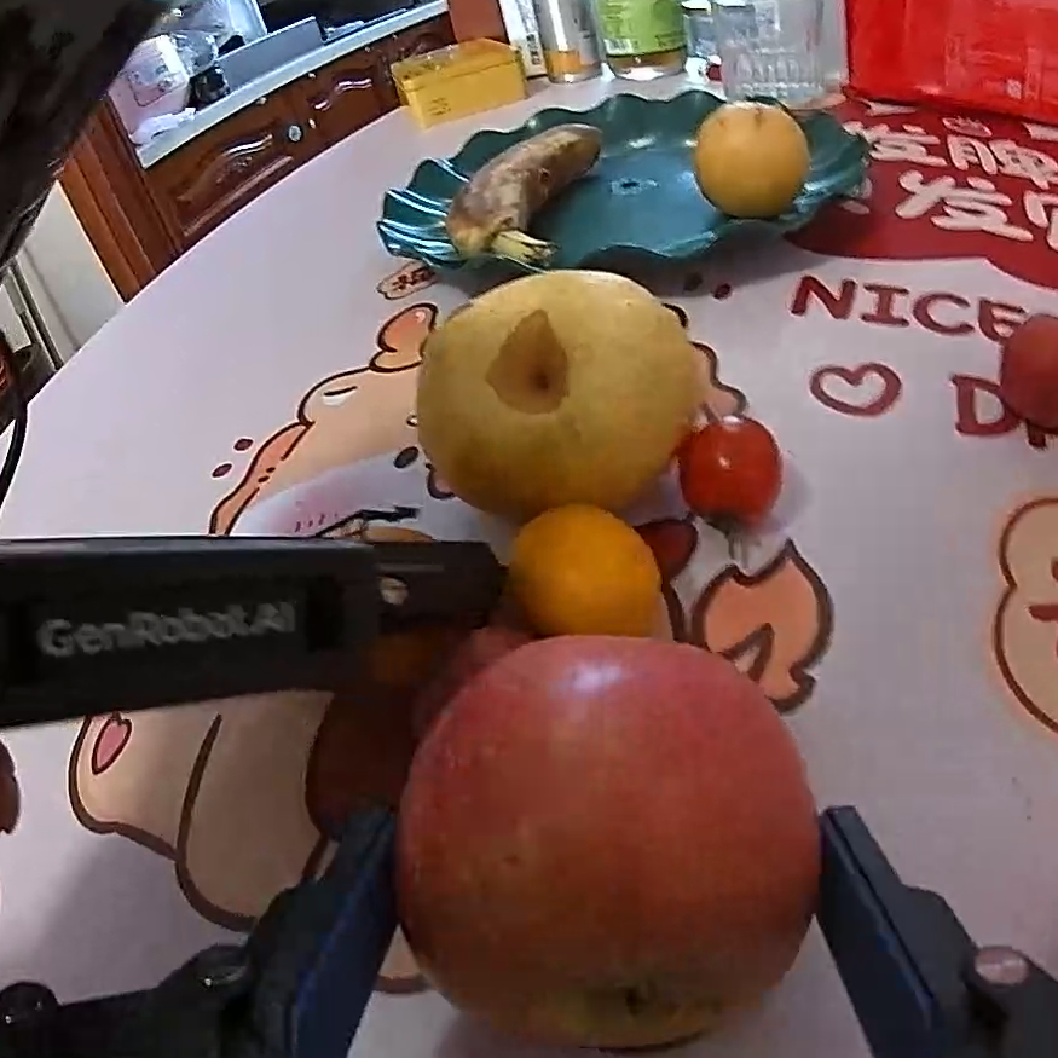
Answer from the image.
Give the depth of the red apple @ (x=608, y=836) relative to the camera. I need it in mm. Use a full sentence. Looking through the camera, the red apple @ (x=608, y=836) is about 87 mm away.
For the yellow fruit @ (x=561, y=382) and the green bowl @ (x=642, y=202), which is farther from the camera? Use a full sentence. Ranking the yellow fruit @ (x=561, y=382) and the green bowl @ (x=642, y=202) by depth, the farther comes out as the green bowl.
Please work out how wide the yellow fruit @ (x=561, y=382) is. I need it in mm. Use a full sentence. The yellow fruit @ (x=561, y=382) has a width of 70 mm.
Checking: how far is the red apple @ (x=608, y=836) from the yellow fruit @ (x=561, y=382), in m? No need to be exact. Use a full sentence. As the crow flies, the red apple @ (x=608, y=836) to the yellow fruit @ (x=561, y=382) is 0.11 m.
